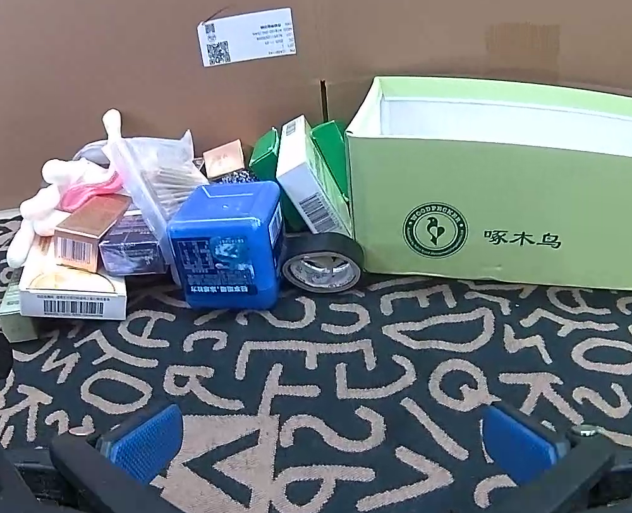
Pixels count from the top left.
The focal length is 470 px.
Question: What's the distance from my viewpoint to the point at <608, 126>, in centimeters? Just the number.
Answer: 34.1

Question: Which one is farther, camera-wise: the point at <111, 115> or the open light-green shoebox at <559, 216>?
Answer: point at <111, 115>

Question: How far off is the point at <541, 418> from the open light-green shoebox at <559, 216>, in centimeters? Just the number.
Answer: 11.7

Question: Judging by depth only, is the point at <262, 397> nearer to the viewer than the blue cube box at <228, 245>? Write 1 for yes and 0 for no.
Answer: 1

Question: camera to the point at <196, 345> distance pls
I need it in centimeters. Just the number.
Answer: 24.5

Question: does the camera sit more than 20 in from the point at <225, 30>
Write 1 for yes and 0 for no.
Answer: 0

